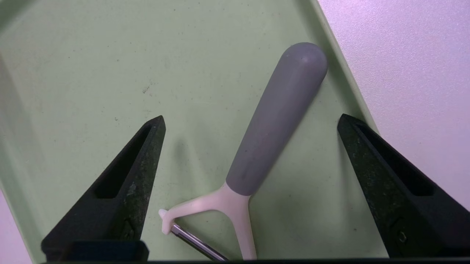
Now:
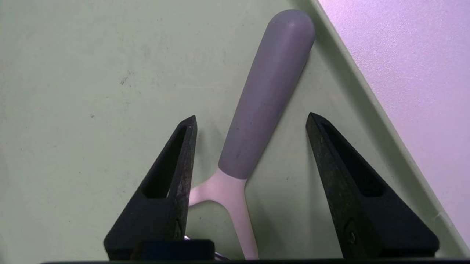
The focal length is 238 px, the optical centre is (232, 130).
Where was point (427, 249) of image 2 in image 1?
on the gripper
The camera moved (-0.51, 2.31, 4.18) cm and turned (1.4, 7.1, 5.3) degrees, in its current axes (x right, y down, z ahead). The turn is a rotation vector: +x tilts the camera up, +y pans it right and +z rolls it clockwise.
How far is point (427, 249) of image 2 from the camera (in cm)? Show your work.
In image 1: it moves with the camera, so can't triangulate
Depth ≈ 6.2 cm
